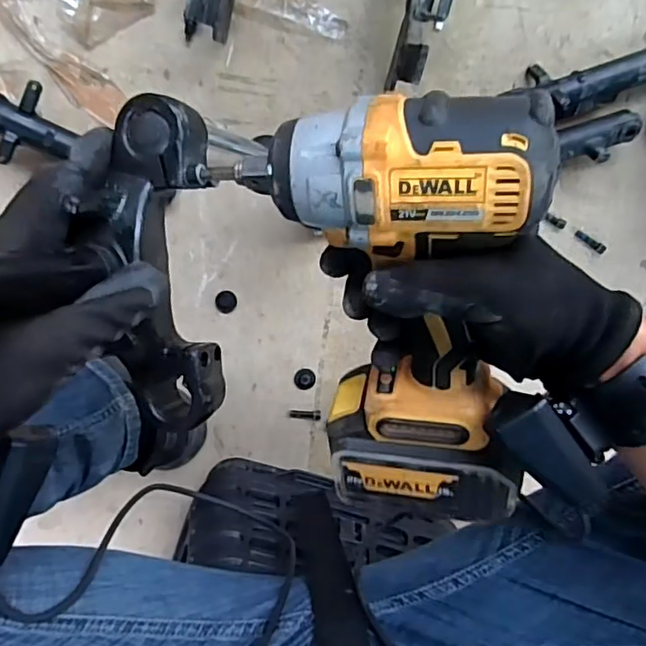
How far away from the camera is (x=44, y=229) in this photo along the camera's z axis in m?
0.266

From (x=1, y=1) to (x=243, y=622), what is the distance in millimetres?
639

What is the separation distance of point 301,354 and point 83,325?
400mm

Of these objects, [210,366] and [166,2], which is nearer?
[210,366]

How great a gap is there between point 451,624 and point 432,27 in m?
0.574

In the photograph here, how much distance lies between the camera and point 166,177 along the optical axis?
286 millimetres

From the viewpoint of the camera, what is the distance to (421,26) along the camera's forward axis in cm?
61.5

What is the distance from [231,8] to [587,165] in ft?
1.399

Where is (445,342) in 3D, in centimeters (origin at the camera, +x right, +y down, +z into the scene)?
(6.6, 1.1, 30.5)

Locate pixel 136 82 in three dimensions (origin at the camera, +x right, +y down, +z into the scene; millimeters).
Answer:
(-201, -259, 608)

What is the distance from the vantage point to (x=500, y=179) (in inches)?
8.92

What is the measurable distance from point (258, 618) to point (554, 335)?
261 mm

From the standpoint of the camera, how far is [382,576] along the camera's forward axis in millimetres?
398

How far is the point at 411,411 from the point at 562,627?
158 mm

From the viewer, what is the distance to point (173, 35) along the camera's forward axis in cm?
60.3

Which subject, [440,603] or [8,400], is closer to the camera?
[8,400]

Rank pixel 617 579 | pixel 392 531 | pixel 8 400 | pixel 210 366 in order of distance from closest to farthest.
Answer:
pixel 8 400 < pixel 210 366 < pixel 617 579 < pixel 392 531

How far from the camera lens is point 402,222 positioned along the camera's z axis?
24.9 cm

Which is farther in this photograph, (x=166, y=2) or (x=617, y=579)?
(x=166, y=2)

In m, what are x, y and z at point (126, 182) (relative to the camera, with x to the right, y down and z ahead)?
(-0.101, -0.072, 0.288)

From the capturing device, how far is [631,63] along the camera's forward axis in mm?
588

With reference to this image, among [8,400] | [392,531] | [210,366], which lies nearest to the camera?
[8,400]

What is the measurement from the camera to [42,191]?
26.8 centimetres
